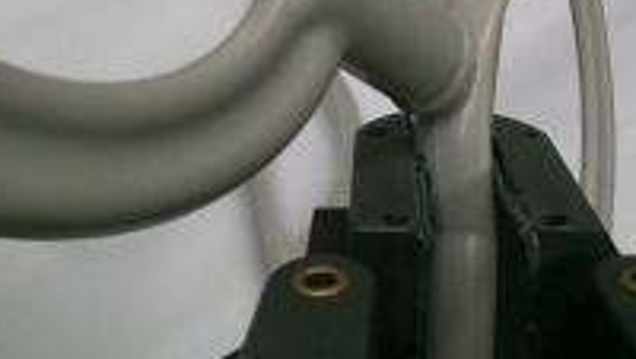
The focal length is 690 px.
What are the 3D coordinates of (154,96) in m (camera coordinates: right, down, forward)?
(-0.014, -0.007, 0.061)

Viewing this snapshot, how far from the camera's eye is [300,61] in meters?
0.07

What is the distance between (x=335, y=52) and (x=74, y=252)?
21.0 centimetres

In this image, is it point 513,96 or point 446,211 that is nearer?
point 446,211

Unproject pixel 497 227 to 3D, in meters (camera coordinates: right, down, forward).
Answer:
(0.023, 0.006, 0.087)

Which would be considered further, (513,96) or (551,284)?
(513,96)

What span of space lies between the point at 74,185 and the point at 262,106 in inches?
0.75

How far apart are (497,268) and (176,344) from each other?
0.580ft

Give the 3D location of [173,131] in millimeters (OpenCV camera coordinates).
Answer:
(-13, -4, 63)

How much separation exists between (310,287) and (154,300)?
18.9cm

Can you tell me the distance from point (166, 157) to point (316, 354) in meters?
0.02

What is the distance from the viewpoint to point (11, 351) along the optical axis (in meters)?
0.24

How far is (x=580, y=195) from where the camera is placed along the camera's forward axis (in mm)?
82

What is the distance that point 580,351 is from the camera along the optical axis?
76mm

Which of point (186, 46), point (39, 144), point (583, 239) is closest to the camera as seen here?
point (39, 144)

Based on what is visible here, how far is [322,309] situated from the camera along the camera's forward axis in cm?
6.7

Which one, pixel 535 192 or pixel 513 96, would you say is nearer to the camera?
pixel 535 192

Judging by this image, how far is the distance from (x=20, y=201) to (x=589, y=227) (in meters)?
0.06

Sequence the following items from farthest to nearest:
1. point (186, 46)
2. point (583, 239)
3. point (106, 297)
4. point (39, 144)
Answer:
point (186, 46) > point (106, 297) > point (583, 239) > point (39, 144)

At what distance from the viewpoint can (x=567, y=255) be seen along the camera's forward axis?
0.07 metres

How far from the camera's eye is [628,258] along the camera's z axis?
7.3 centimetres

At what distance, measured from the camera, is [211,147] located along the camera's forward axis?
0.07 m

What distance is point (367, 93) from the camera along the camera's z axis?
30.6 cm
